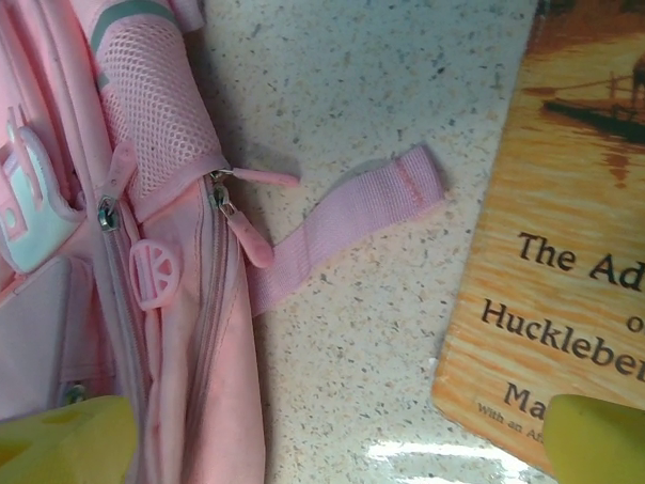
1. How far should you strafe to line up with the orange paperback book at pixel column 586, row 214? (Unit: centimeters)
Right 7.1 cm.
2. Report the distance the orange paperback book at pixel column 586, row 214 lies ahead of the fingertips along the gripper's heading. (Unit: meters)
0.045 m.
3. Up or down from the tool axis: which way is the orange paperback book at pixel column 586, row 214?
Up.
